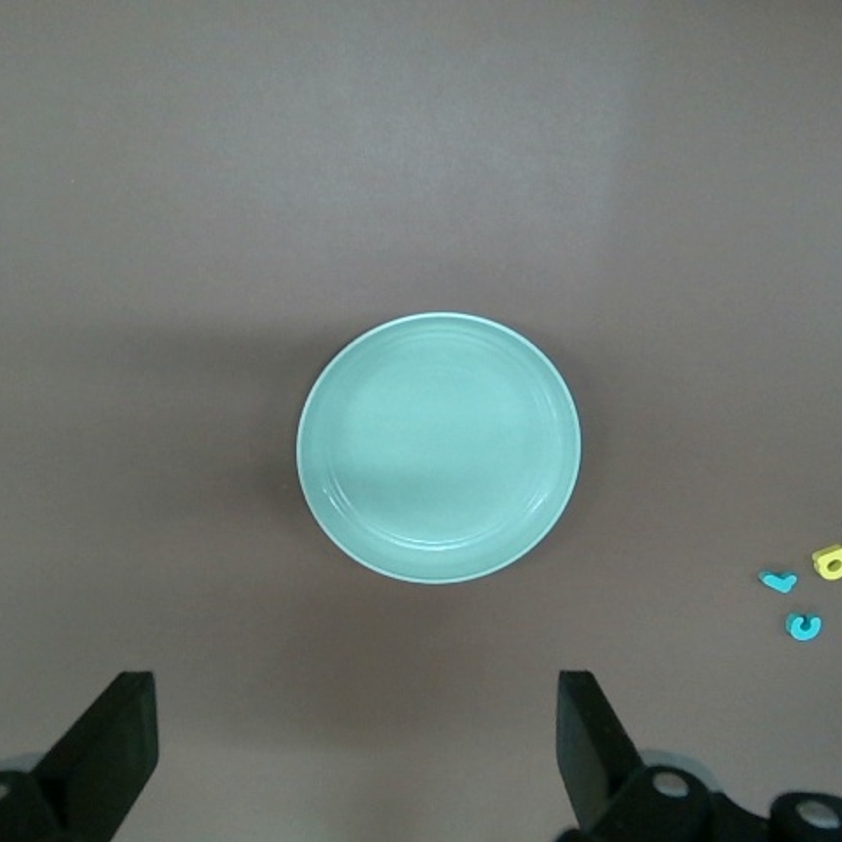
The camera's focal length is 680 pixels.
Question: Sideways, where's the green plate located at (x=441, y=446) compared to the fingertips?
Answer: Right 3.8 cm.

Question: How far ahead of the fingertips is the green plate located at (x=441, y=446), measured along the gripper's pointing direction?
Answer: About 32.9 cm.

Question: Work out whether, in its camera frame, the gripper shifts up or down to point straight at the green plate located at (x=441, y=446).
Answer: Up.

